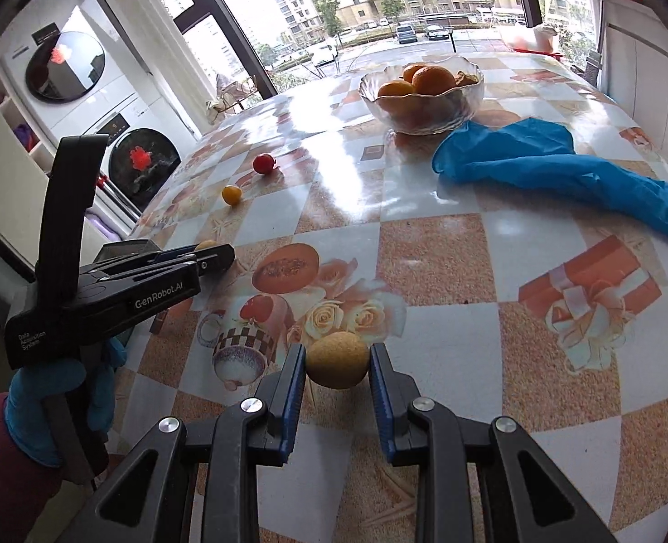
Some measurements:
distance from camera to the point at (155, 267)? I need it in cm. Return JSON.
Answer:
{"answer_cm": 14.3}
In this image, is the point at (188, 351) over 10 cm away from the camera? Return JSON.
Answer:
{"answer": true}
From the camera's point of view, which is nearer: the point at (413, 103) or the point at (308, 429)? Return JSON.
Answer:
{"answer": "point at (308, 429)"}
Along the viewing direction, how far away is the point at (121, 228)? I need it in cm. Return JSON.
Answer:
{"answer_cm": 106.8}
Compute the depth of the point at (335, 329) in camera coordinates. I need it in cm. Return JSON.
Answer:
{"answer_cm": 14.6}
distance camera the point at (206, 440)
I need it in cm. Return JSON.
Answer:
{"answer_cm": 6.4}
